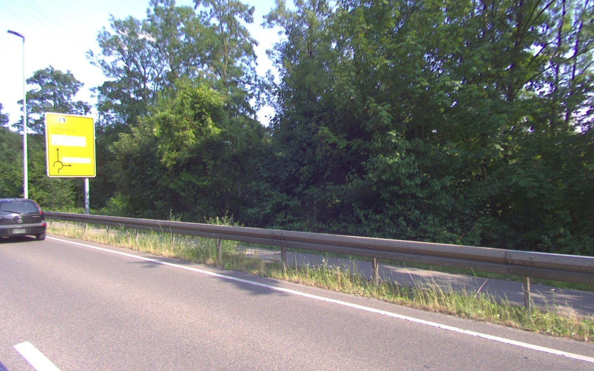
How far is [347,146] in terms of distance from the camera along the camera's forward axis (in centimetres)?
942

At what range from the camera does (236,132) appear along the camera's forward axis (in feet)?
45.8

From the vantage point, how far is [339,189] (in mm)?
10117

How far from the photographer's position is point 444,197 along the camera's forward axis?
9186mm

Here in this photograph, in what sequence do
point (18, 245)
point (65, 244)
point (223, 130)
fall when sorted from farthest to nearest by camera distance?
point (223, 130) → point (65, 244) → point (18, 245)

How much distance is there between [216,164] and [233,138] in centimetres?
120

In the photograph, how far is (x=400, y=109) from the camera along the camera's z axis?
956 centimetres

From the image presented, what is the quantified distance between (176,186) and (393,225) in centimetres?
940

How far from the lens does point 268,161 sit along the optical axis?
47.3ft

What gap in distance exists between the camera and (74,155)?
1951cm

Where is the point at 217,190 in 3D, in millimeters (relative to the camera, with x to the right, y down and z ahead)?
(-3573, 211, 15882)

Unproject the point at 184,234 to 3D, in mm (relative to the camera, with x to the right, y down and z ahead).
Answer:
(-2829, 1212, 8880)

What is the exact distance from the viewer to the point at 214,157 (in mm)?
13957

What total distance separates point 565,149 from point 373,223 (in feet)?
15.3

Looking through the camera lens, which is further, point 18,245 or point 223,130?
point 223,130

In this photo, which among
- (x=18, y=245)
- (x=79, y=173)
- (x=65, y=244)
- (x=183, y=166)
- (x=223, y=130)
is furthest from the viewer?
(x=79, y=173)

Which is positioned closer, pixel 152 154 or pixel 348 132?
pixel 348 132

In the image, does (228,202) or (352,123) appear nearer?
(352,123)

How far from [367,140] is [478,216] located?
10.6 feet

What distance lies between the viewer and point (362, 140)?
36.4ft

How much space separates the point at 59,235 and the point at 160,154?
8.20 meters

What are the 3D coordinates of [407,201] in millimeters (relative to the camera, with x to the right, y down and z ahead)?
(2739, 395, 9095)

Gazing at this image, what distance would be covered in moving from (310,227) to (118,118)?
26.6 metres
